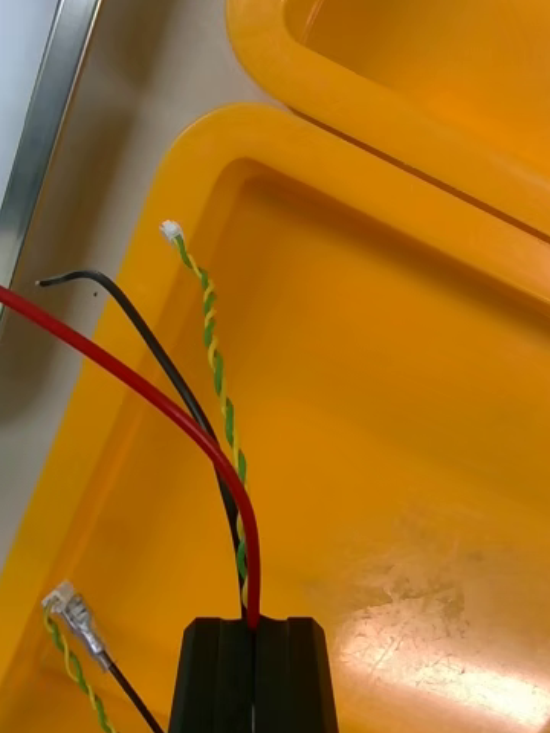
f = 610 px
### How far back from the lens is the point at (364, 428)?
26.2 cm.

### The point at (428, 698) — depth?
30.8 cm.

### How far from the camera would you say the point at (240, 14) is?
15.4 cm.

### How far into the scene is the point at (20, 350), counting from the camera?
25.8 cm.

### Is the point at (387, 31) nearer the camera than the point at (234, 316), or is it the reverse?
The point at (387, 31).

